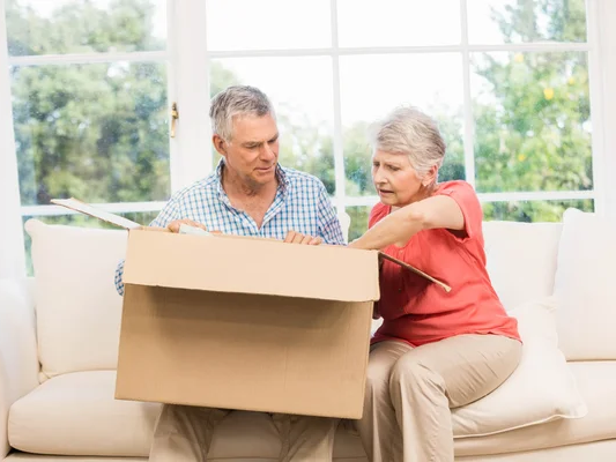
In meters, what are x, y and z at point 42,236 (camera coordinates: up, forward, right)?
(-0.02, 2.52, -0.80)

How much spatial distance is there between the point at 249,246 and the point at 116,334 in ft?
3.30

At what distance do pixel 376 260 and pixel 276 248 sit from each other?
197 mm

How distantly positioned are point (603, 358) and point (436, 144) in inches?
35.7

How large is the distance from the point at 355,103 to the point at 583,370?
1281 millimetres

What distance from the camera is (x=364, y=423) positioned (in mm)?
1914

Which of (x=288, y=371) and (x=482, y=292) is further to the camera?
(x=482, y=292)

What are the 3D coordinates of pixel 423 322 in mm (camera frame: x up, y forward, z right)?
(-226, 2058, 285)

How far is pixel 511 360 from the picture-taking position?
2017mm

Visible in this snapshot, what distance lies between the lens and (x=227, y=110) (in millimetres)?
2166

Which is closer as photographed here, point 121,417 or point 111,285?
point 121,417

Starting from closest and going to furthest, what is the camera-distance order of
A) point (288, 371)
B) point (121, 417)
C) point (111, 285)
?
point (288, 371), point (121, 417), point (111, 285)

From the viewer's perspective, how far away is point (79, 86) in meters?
3.09

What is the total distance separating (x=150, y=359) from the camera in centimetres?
172

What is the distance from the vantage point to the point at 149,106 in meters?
3.08

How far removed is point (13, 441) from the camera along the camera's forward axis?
2102 millimetres

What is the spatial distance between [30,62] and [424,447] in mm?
2091

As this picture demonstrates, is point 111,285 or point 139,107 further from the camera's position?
point 139,107

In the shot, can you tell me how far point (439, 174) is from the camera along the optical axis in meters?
3.11

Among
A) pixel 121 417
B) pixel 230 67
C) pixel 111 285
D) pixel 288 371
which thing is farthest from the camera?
pixel 230 67

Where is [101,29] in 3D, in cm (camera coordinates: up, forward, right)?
(74, 309, -76)

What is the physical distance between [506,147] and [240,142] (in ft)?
4.38

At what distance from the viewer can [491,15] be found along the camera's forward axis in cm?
311
